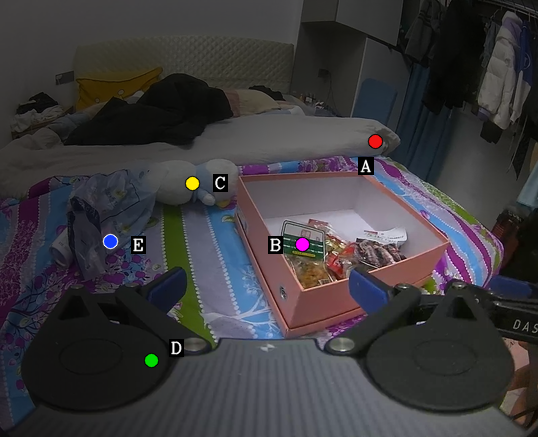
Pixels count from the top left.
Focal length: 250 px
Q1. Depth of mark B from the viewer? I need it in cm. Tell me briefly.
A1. 42.6 centimetres or so.

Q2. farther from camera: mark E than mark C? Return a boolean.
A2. False

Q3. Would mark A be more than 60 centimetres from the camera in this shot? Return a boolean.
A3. True

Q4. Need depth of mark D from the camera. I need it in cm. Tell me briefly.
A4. Close to 4.9 centimetres.

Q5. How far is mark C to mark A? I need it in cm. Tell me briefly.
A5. That's roughly 90.5 centimetres.

